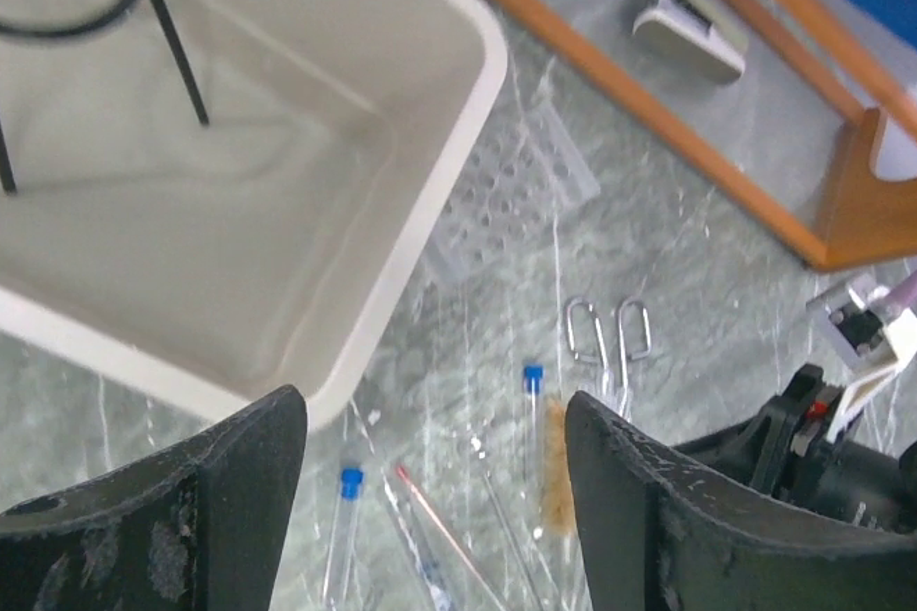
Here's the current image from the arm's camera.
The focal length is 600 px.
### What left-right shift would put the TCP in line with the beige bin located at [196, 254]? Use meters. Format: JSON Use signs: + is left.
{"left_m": 0.145}

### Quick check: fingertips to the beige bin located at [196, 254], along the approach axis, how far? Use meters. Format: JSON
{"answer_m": 0.165}

